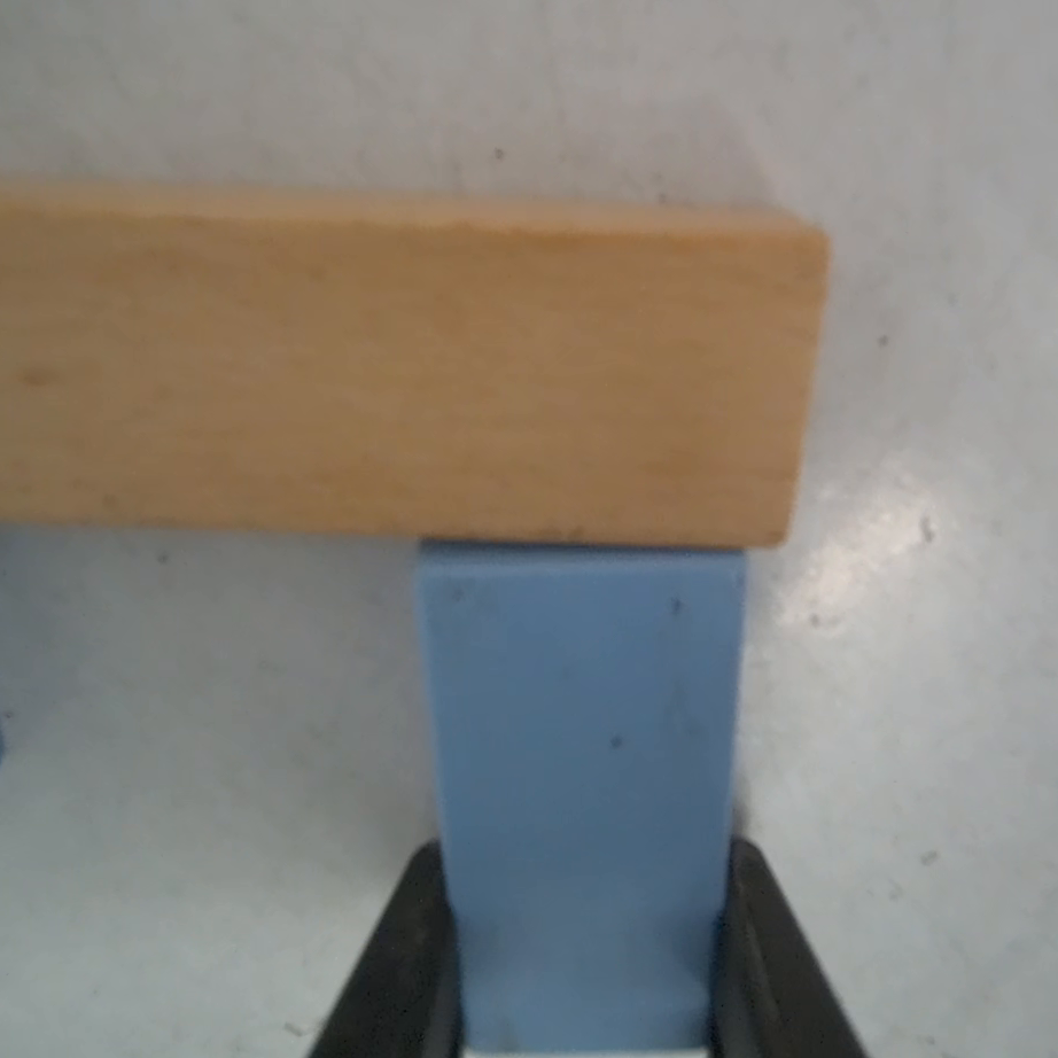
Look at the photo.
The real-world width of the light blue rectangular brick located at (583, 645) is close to 0.03 m.
